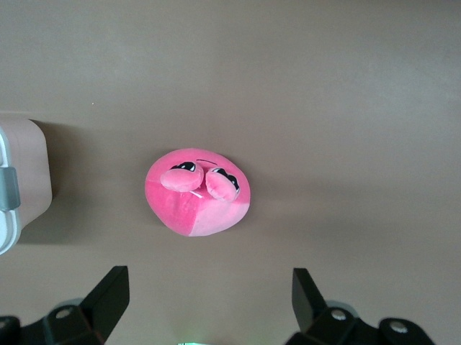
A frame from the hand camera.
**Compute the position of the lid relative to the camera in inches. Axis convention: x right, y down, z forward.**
(-12.9, 1.6, 16.0)

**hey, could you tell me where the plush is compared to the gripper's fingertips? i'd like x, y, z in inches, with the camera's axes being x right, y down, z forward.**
(-1.6, -1.2, 10.2)

